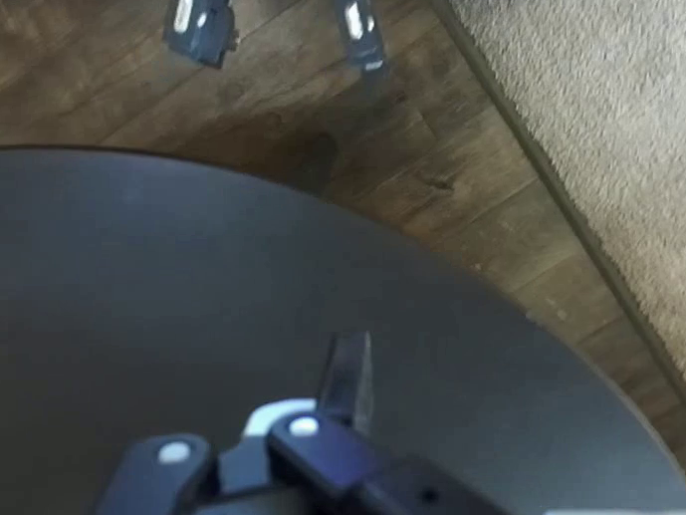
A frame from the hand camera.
Query: From the camera, how far is the spot at pixel (105, 418)? Answer in a sentence.
Result: The spot at pixel (105, 418) sits about 55.1 cm away.
Query: From the camera, how far is the spot at pixel (681, 277)? Answer in a sentence.
Result: The spot at pixel (681, 277) sits about 119.2 cm away.
Query: From the camera, how far is the spot at pixel (652, 168)? Answer in a sentence.
Result: The spot at pixel (652, 168) sits about 115.3 cm away.
Query: From the camera, how far is the spot at pixel (491, 433)? Answer in a sentence.
Result: The spot at pixel (491, 433) sits about 52.6 cm away.
Query: From the camera, how far is the spot at pixel (608, 415)? Answer in a sentence.
Result: The spot at pixel (608, 415) sits about 51.3 cm away.
Query: From the camera, how far is the spot at pixel (345, 267)? Answer in a sentence.
Result: The spot at pixel (345, 267) sits about 50.2 cm away.
